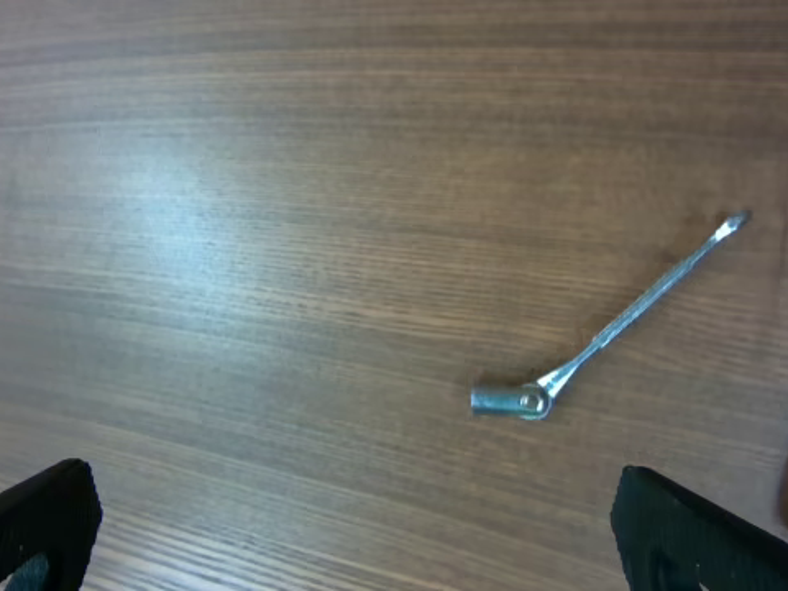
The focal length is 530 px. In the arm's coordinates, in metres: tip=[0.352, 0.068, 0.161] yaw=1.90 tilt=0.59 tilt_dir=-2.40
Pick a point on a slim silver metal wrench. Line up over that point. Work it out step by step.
Slim silver metal wrench: pixel (526, 401)
Spot straight below the gripper: (447, 401)
Gap right in the picture: about 0.037 m
Gap up in the picture: about 0.002 m
Picture right, in the arm's axes = (cos(yaw), sin(yaw)) = (cos(1.90), sin(1.90)) = (-0.323, 0.946)
Picture up, in the arm's axes = (-sin(yaw), cos(yaw)) = (-0.946, -0.323)
Move = gap right * picture right + gap up * picture up = 0.037 * (-0.323, 0.946) + 0.002 * (-0.946, -0.323) = (-0.014, 0.034) m
Goal = tip + move = (0.352, 0.068) + (-0.014, 0.034) = (0.338, 0.102) m
Distance to move = sqrt((-0.014)^2 + 0.034^2) = 0.037 m
Lined up to begin with (within 0.02 m)? 0.037 >= 0.02, so no
